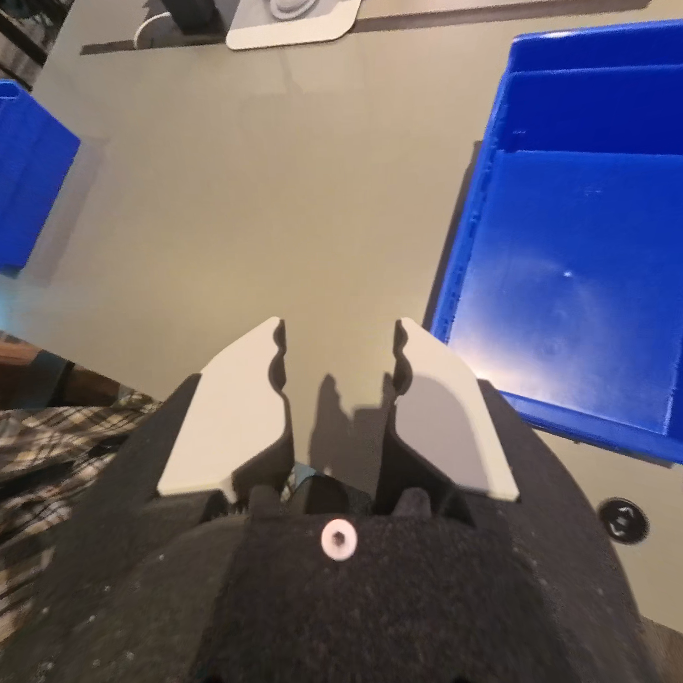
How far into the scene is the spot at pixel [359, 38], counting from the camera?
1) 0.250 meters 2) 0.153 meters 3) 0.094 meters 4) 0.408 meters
4
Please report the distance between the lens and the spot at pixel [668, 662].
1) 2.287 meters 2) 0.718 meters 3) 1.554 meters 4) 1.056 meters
2
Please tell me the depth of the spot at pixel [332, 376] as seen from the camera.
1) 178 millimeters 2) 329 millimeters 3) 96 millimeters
2
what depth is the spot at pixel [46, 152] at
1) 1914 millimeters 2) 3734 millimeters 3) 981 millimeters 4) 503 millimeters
4
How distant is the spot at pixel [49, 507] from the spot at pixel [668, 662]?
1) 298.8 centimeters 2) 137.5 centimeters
2
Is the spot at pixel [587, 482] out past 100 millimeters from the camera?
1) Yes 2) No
1
